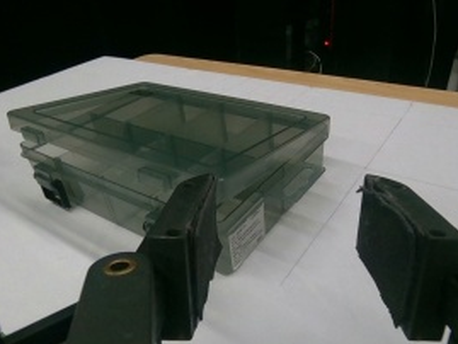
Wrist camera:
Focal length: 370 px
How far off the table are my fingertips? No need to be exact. 9 centimetres
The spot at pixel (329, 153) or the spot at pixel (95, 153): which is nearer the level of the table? The spot at pixel (329, 153)
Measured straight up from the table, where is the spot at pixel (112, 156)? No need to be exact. 6 centimetres
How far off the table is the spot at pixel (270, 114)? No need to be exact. 4 centimetres
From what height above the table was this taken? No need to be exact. 16 centimetres
